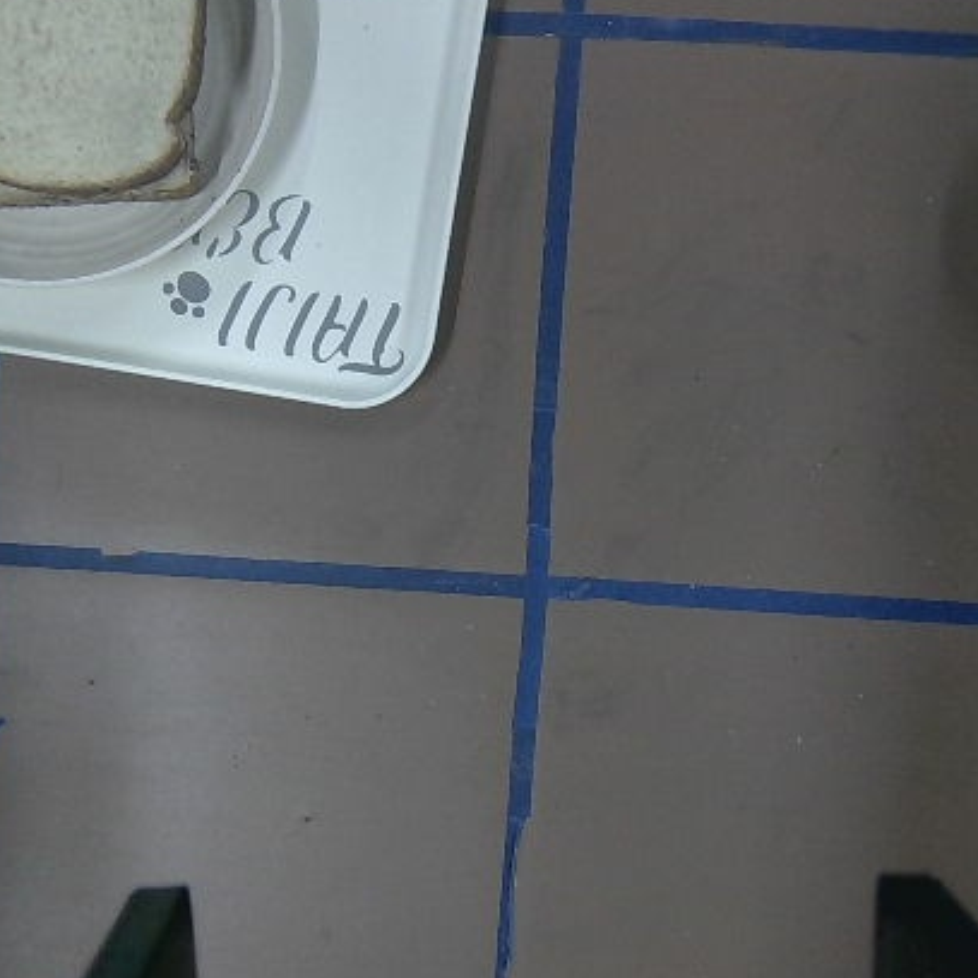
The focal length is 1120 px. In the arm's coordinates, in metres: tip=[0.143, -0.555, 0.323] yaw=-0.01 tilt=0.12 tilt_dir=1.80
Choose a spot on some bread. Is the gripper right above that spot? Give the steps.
Bread: at (63, 32)
Spot straight below the gripper: (498, 641)
Error right in the image ~ -0.163 m
Error up in the image ~ 0.246 m
Image right, in the arm's axes = (cos(yaw), sin(yaw)) = (cos(-0.01), sin(-0.01)) = (1.000, -0.010)
Image up, in the arm's axes = (-sin(yaw), cos(yaw)) = (0.010, 1.000)
Move = error right * image right + error up * image up = -0.163 * (1.000, -0.010) + 0.246 * (0.010, 1.000) = (-0.161, 0.248) m
New position = tip + move = (0.143, -0.555) + (-0.161, 0.248) = (-0.018, -0.307) m
Length of the move = sqrt((-0.161)**2 + 0.248**2) = 0.296 m
Lined up (within 0.02 m)? 0.296 >= 0.02, so no
